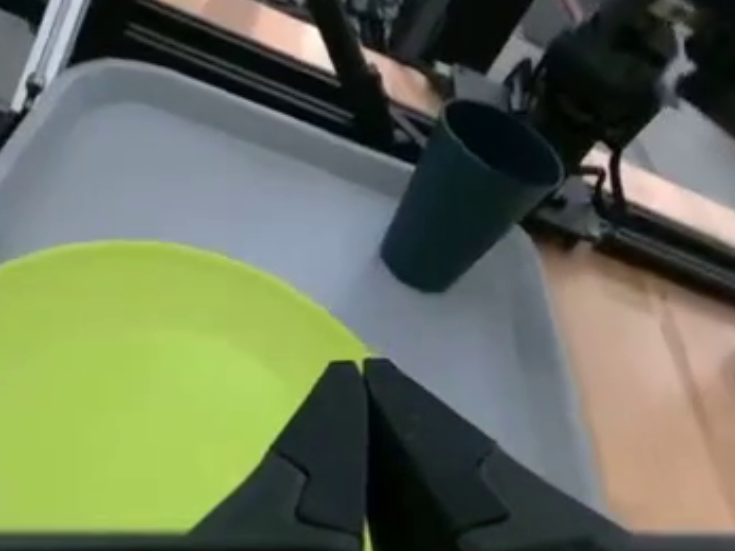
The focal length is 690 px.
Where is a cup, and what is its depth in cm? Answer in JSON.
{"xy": [479, 181], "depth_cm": 37.8}
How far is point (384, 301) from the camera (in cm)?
43.4
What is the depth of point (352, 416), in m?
0.087
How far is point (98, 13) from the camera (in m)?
0.463
